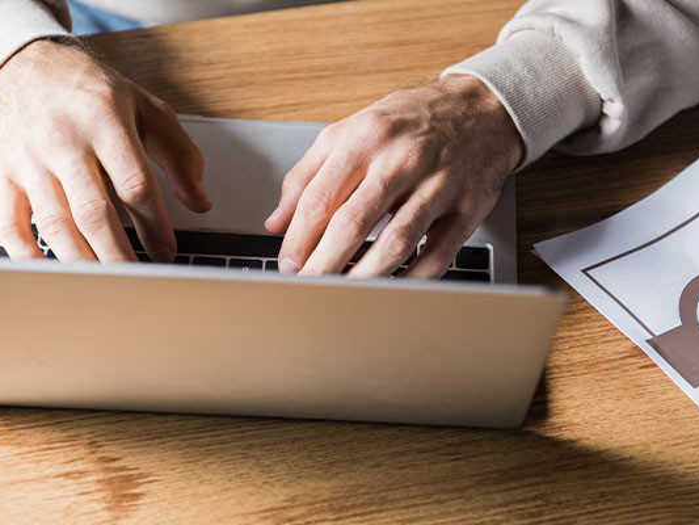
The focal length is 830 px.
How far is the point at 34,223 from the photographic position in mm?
672

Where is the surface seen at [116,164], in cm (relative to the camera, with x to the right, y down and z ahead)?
(-18, -7, 64)

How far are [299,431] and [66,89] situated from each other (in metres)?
0.34

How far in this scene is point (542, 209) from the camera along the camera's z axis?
708 mm

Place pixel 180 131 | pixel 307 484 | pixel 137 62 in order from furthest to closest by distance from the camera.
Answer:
1. pixel 137 62
2. pixel 180 131
3. pixel 307 484

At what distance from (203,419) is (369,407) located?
0.39 ft

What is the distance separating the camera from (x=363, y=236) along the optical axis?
2.04 feet

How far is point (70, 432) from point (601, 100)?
514 mm

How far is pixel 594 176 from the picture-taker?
2.40 feet

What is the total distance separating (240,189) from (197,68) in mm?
175

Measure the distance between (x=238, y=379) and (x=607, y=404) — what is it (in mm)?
269

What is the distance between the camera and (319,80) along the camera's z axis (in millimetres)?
804

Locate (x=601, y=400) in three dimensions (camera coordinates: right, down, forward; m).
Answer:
(0.19, 0.10, 0.60)

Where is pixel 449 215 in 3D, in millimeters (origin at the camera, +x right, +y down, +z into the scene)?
(80, -37, 660)

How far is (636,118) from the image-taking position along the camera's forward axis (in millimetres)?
728

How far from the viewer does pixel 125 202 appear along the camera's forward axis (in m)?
0.63

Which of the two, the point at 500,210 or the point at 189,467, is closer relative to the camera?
the point at 189,467

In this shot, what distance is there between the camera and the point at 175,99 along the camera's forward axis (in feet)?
2.59

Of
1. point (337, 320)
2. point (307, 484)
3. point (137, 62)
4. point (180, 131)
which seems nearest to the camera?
point (337, 320)

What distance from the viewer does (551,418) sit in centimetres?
59

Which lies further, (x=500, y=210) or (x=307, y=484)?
(x=500, y=210)

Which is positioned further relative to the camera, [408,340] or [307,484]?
[307,484]

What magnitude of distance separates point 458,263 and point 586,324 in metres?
0.11
